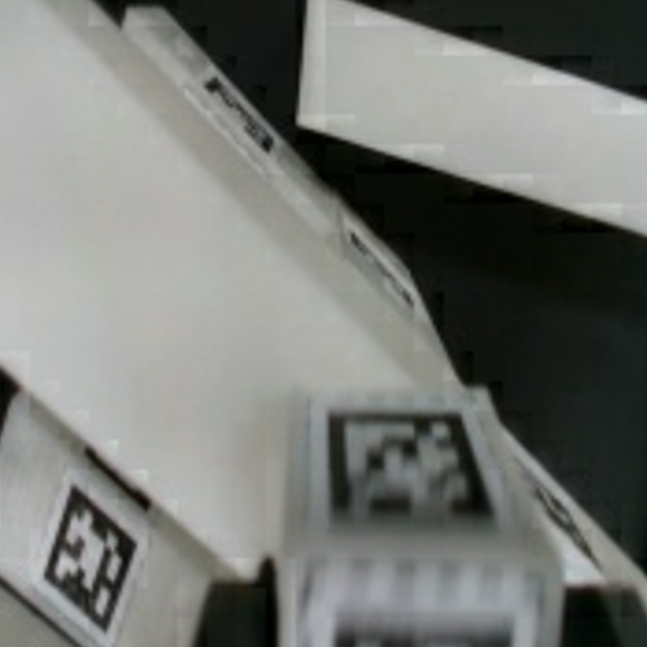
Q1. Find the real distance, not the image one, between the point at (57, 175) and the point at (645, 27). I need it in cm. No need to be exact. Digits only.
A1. 18

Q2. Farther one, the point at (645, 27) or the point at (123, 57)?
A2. point at (645, 27)

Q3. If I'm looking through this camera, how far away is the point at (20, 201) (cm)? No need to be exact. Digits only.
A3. 8

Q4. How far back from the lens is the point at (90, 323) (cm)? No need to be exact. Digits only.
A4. 9

